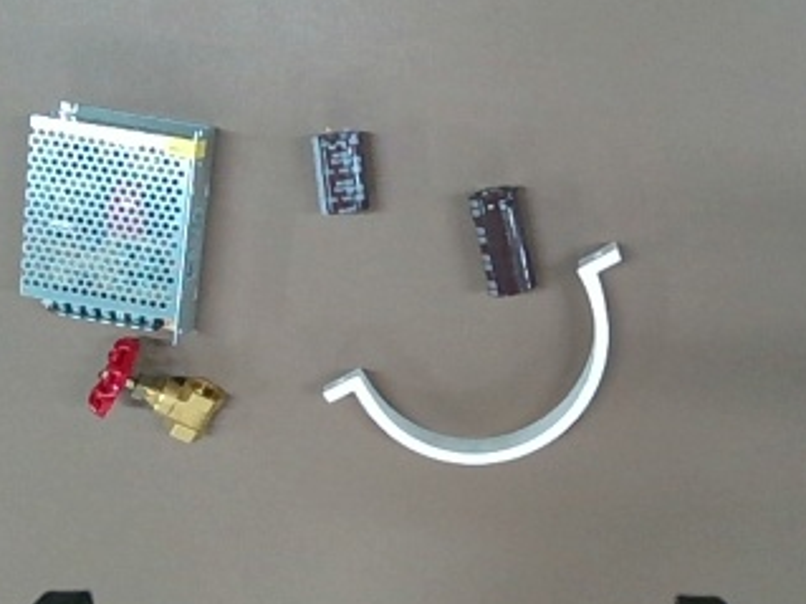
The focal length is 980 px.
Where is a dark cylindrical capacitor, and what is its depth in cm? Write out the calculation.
Location: (496, 205)
Opposite edges: (492, 187), (511, 294)
Span in pixels = √((511 − 492)² + (294 − 187)²) = 109 px
True span ≈ 6.3 cm
Depth = focal length × true span ÷ span in pixels = 980 × 6.3 ÷ 109 = 56.6 cm
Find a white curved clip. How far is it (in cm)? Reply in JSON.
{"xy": [468, 451], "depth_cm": 60.8}
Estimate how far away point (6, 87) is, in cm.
59.8
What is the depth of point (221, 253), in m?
0.610
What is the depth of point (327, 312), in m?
0.614
